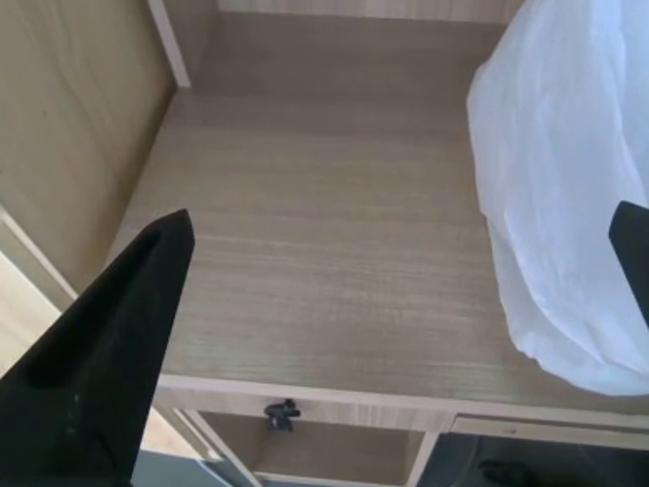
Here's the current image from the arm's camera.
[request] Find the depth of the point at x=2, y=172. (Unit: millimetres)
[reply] 407 millimetres.
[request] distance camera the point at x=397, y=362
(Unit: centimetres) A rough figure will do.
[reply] 43 centimetres.
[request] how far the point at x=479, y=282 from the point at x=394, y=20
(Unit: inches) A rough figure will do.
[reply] 15 inches.
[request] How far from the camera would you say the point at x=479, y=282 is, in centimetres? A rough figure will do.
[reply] 47 centimetres.
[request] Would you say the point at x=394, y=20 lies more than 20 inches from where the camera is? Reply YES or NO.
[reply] YES.
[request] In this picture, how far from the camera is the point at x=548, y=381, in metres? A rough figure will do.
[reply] 0.42 metres.
